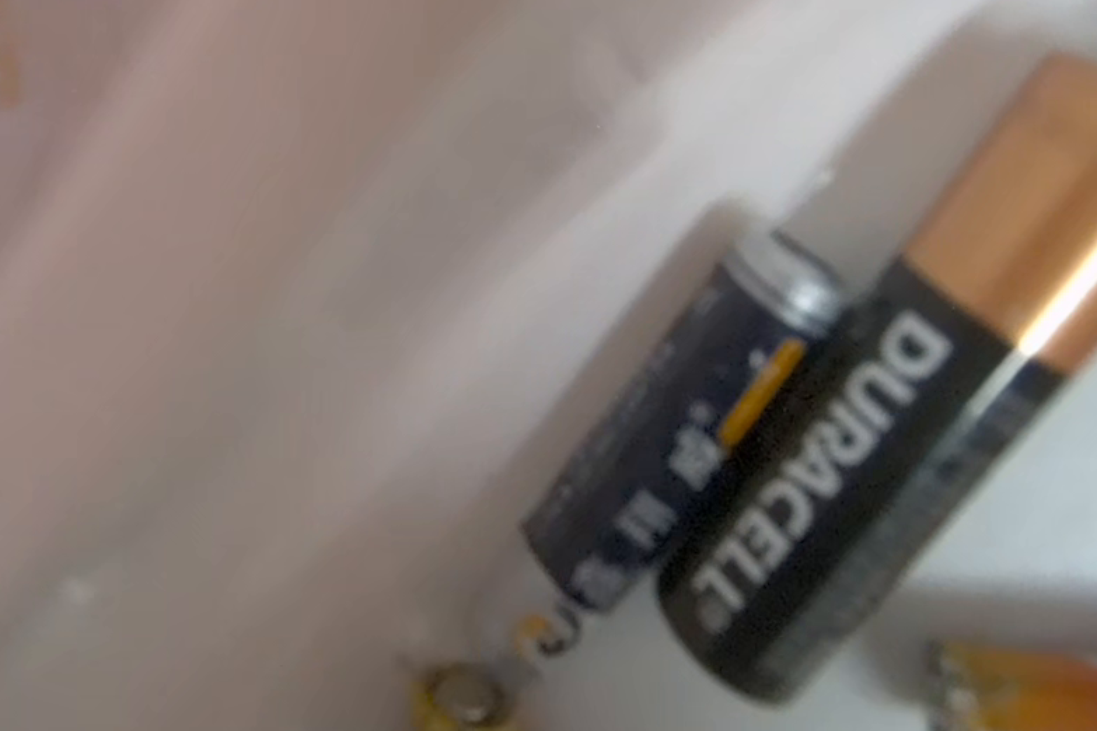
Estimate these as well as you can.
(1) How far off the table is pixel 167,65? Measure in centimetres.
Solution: around 0.0 cm
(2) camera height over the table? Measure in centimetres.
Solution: around 8.0 cm
